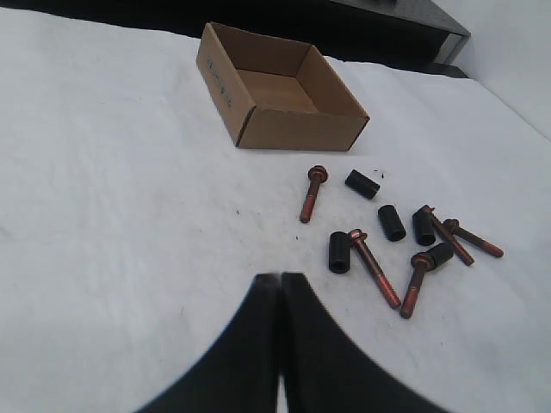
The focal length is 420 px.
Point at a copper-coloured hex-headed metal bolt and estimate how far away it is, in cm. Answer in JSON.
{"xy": [356, 236], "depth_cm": 37.5}
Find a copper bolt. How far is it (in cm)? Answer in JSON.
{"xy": [452, 224], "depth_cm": 44.0}
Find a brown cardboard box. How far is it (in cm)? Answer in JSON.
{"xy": [280, 98], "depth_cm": 51.8}
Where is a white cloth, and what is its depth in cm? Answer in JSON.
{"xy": [140, 223], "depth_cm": 30.7}
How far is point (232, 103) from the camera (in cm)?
41.9
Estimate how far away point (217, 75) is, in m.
0.448
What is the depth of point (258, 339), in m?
0.083
